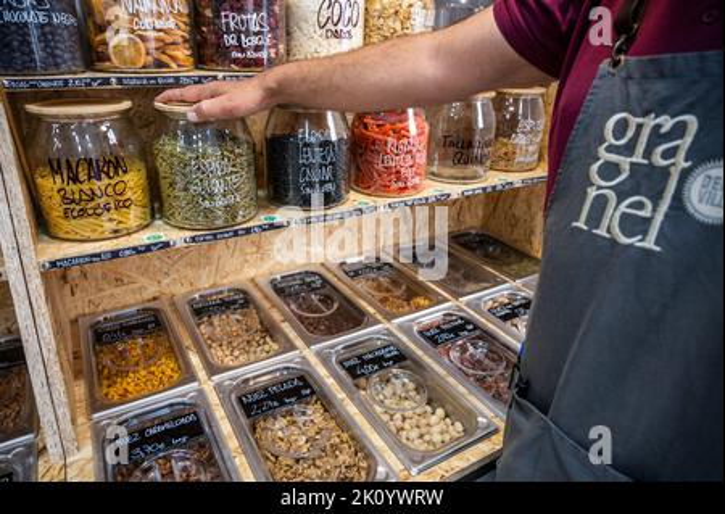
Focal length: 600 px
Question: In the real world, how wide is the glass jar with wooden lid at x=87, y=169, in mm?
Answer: 188 mm

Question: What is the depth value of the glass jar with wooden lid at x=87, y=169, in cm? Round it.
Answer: 95 cm

